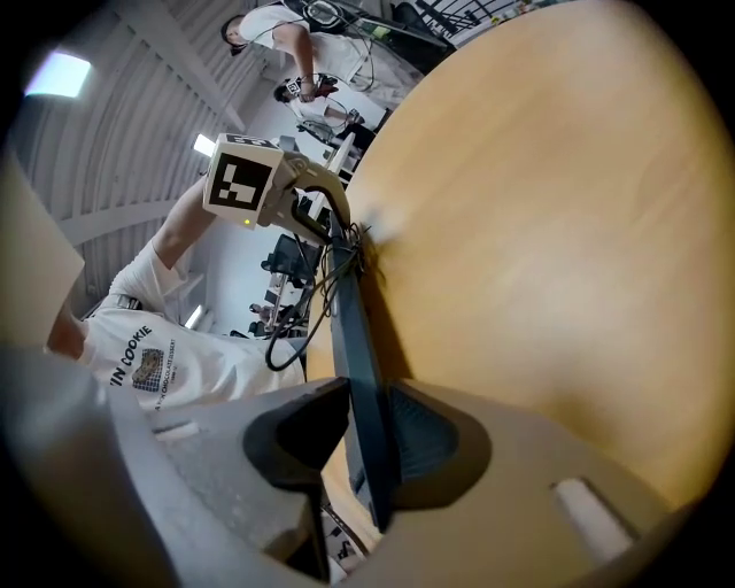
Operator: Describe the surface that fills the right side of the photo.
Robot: A light wooden tabletop
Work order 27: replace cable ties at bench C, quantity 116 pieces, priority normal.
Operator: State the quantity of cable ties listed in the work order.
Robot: The work order lists 116 pieces.
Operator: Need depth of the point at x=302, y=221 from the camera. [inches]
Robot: 9.2in.
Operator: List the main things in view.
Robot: Table, dark flat bar, black cables, grippers, people, ceiling lights
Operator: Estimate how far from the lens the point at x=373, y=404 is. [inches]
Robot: 3.8in.
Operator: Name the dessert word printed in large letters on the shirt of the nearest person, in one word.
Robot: Cookie
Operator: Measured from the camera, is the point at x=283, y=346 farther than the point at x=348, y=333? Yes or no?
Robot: Yes.
